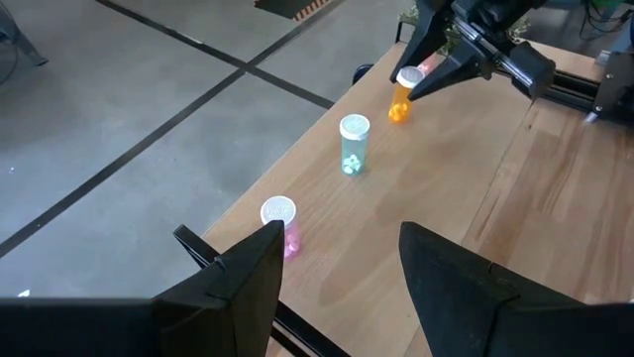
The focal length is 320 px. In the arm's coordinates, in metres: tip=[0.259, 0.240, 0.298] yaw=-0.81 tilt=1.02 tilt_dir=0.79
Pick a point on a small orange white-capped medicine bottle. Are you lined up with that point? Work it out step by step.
Small orange white-capped medicine bottle: at (410, 75)
Where the gripper would land if it went straight down: (344, 342)
Offset right in the picture ≈ 0.078 m
Offset up in the picture ≈ 0.237 m
Picture right, in the arm's axes = (cos(yaw), sin(yaw)) = (cos(-0.81), sin(-0.81)) = (0.689, -0.724)
Picture up, in the arm's axes = (-sin(yaw), cos(yaw)) = (0.724, 0.689)
Move = offset right × picture right + offset up × picture up = 0.078 × (0.689, -0.724) + 0.237 × (0.724, 0.689) = (0.225, 0.107) m
New position = tip + move = (0.259, 0.240) + (0.225, 0.107) = (0.484, 0.347) m
Distance to move = √(0.225² + 0.107²) = 0.249 m
Lined up (within 0.02 m)? 0.249 ≥ 0.02, so no
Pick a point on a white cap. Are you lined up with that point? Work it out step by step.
White cap: at (355, 123)
Where the gripper would land if it went straight down: (344, 342)
Offset right in the picture ≈ 0.016 m
Offset up in the picture ≈ 0.167 m
Picture right, in the arm's axes = (cos(yaw), sin(yaw)) = (cos(-0.81), sin(-0.81)) = (0.689, -0.724)
Picture up, in the arm's axes = (-sin(yaw), cos(yaw)) = (0.724, 0.689)
Move = offset right × picture right + offset up × picture up = 0.016 × (0.689, -0.724) + 0.167 × (0.724, 0.689) = (0.132, 0.103) m
New position = tip + move = (0.259, 0.240) + (0.132, 0.103) = (0.391, 0.343) m
Distance to move = √(0.132² + 0.103²) = 0.167 m
Lined up (within 0.02 m)? 0.167 ≥ 0.02, so no
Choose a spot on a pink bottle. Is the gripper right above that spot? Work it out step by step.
Pink bottle: at (278, 208)
Where the gripper would land if it went straight down: (344, 342)
Offset right in the picture ≈ -0.045 m
Offset up in the picture ≈ 0.077 m
Picture right, in the arm's axes = (cos(yaw), sin(yaw)) = (cos(-0.81), sin(-0.81)) = (0.689, -0.724)
Picture up, in the arm's axes = (-sin(yaw), cos(yaw)) = (0.724, 0.689)
Move = offset right × picture right + offset up × picture up = -0.045 × (0.689, -0.724) + 0.077 × (0.724, 0.689) = (0.025, 0.086) m
New position = tip + move = (0.259, 0.240) + (0.025, 0.086) = (0.284, 0.326) m
Distance to move = √(0.025² + 0.086²) = 0.090 m
Lined up (within 0.02 m)? 0.090 ≥ 0.02, so no
